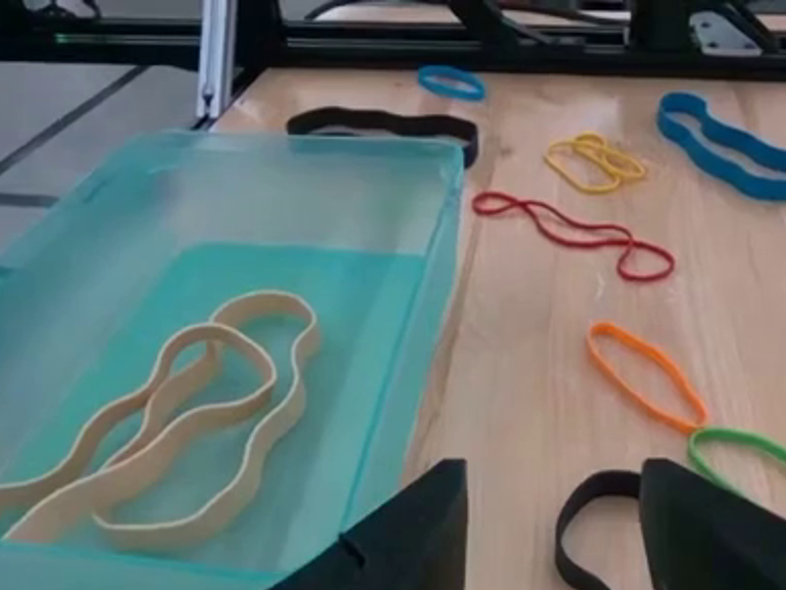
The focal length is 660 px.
Query: Which way to the strip located at (64, 497) from the tool tip, left or right?
Result: left
Query: what is distance of the strip located at (64, 497) to the camera
Give it in mm. Number only.
Result: 243
Query: gripper cam: up or down to line up with the strip located at (64, 497)?
Result: down
